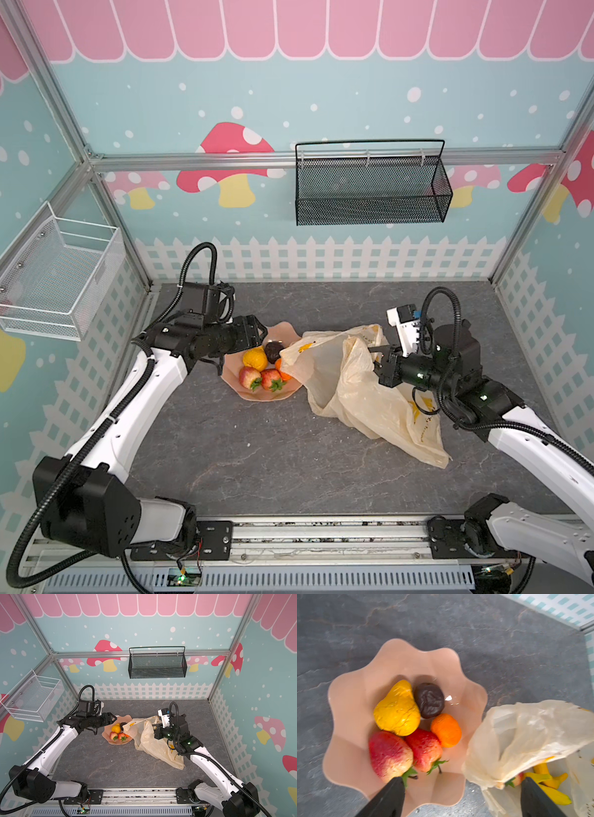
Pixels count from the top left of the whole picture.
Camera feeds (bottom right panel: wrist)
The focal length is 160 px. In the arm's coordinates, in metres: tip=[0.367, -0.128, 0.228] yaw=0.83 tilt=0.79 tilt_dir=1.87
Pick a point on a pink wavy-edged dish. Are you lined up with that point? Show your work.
Pink wavy-edged dish: at (349, 697)
Where the gripper would land if it went straight down: (410, 755)
Gap right in the picture: about -0.083 m
Gap up in the picture: about 0.074 m
Picture right, in the arm's axes = (cos(yaw), sin(yaw)) = (cos(0.83), sin(0.83)) = (0.675, 0.738)
Picture up, in the arm's axes = (-sin(yaw), cos(yaw)) = (-0.738, 0.675)
Move = gap right * picture right + gap up * picture up = -0.083 * (0.675, 0.738) + 0.074 * (-0.738, 0.675) = (-0.111, -0.011) m
New position = tip + move = (0.367, -0.128) + (-0.111, -0.011) = (0.256, -0.139) m
Distance to move = sqrt((-0.111)^2 + (-0.011)^2) = 0.112 m
Lined up (within 0.02 m)? 0.112 >= 0.02, so no
